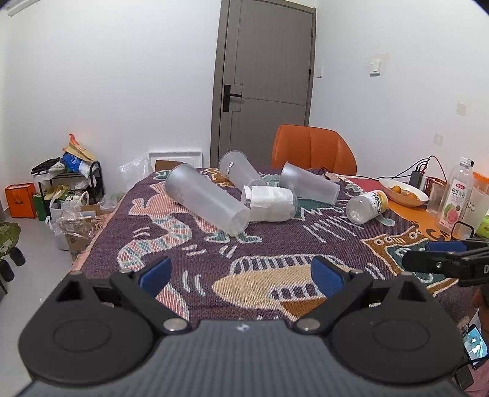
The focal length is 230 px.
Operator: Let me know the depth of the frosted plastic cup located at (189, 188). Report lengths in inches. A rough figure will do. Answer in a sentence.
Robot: The range from the camera to the frosted plastic cup located at (189, 188) is 16 in.
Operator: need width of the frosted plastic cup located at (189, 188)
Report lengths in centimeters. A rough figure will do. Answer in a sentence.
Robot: The frosted plastic cup located at (189, 188) is approximately 6 cm in width.
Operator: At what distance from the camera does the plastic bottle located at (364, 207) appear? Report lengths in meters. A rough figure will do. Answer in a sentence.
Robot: From the viewpoint of this photo, the plastic bottle located at (364, 207) is 0.42 m away.
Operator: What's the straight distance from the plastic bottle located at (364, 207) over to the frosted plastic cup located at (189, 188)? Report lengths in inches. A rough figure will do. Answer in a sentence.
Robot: Going straight from the plastic bottle located at (364, 207) to the frosted plastic cup located at (189, 188) covers 14 in.
